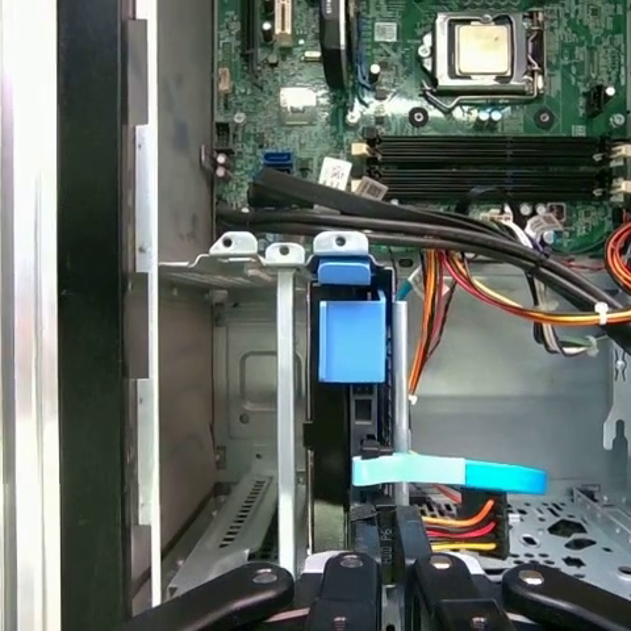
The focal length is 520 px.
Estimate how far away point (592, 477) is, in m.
0.326
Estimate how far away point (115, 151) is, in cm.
14.9
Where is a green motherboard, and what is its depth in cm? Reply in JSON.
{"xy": [278, 104], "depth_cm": 30.6}
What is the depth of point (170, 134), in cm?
23.4
